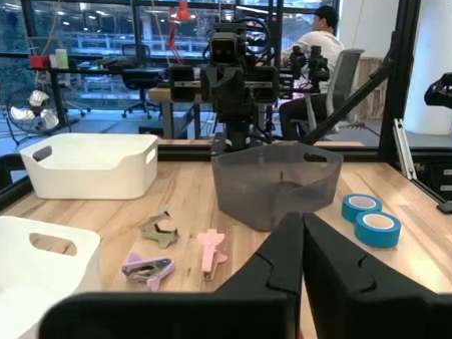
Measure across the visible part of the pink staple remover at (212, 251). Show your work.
Actual span ≈ 4.9 cm
Opposite edges: (210, 229), (215, 270)
Apparent span = √((215 − 210)² + (270 − 229)²) = 41 px
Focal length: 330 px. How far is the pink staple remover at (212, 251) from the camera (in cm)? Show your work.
Distance from the camera = focal length × actual span / apparent span = 330 × 4.9 / 41 = 39.4 cm
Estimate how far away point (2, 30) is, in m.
3.906
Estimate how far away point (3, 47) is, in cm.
395.9
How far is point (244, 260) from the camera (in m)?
0.402
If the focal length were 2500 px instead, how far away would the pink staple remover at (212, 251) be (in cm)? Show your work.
Distance from the camera = focal length × actual span / apparent span = 2500 × 4.9 / 41 = 298.8 cm
